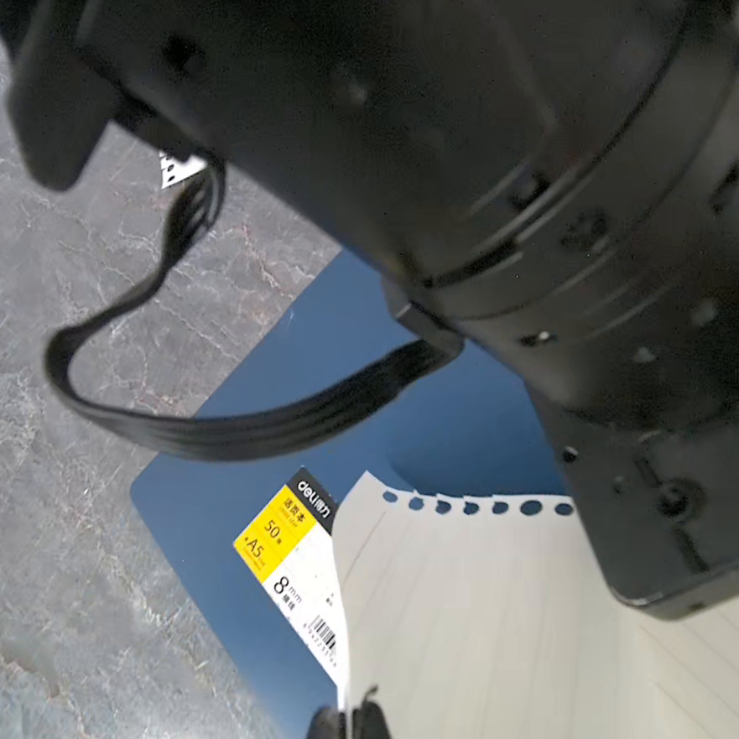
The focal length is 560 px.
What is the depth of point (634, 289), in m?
0.073
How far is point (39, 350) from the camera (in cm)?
30.5
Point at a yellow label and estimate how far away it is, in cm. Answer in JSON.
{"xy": [276, 530], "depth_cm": 22.2}
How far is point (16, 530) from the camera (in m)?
0.265
